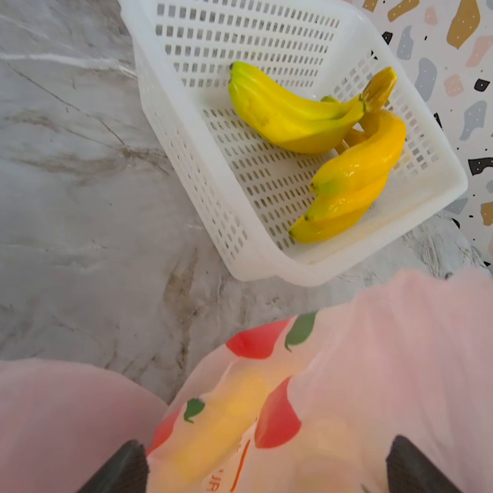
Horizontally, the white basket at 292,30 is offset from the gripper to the right.
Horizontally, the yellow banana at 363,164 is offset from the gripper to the right.
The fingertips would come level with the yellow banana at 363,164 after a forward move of 0.24 m.
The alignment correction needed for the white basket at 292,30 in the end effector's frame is 0.03 m right and 0.16 m up.
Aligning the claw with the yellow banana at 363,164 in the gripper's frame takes 0.09 m right and 0.04 m up.
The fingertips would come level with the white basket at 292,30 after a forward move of 0.37 m.
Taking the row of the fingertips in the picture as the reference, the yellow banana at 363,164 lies above it.
